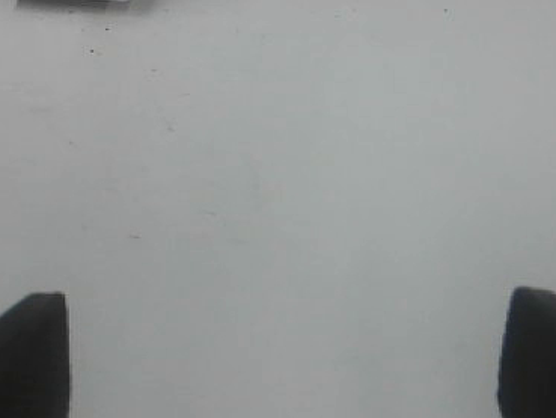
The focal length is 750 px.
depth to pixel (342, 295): 15.5 inches.
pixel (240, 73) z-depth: 19.3 inches.
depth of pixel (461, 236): 16.4 inches.
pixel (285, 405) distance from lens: 14.1 inches.
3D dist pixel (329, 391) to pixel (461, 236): 4.6 inches.
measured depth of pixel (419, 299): 15.4 inches.
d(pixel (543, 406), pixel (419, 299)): 11.3 inches.
